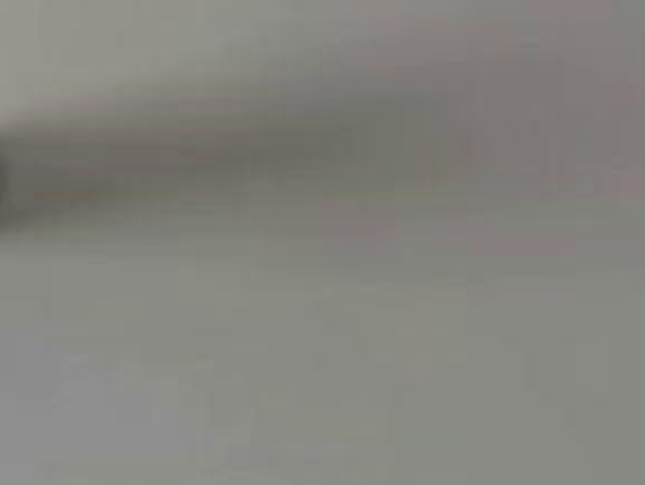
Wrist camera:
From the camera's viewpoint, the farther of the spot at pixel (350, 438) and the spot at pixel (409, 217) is the spot at pixel (409, 217).
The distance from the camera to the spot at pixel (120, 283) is 45.6 cm.
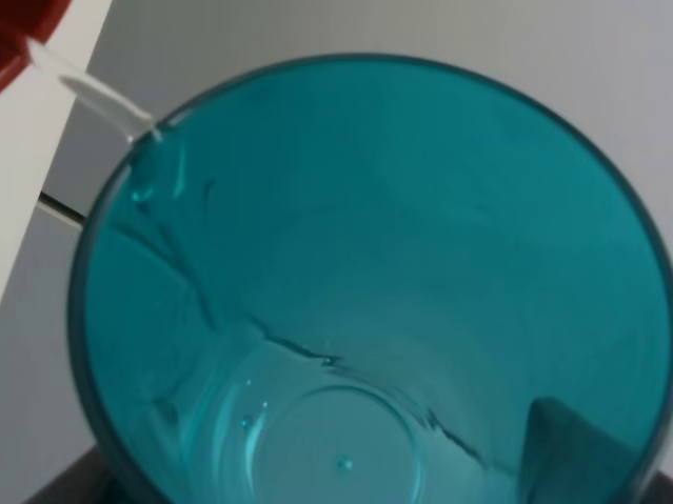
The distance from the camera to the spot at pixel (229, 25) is 34.1 cm.
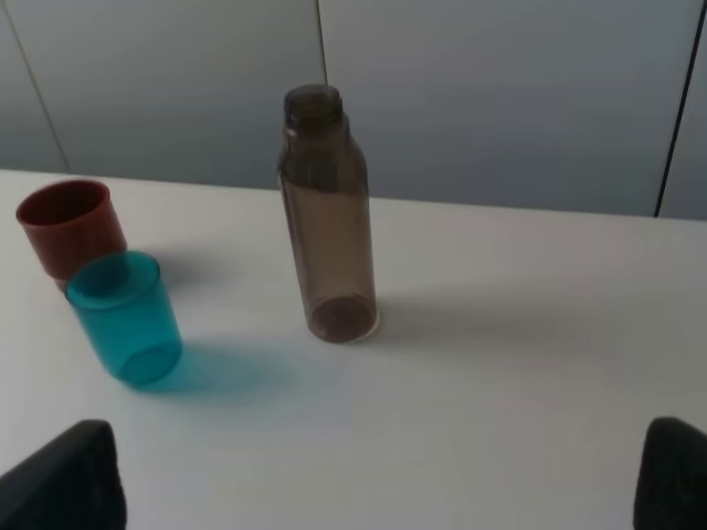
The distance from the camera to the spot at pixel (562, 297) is 56.4 cm.
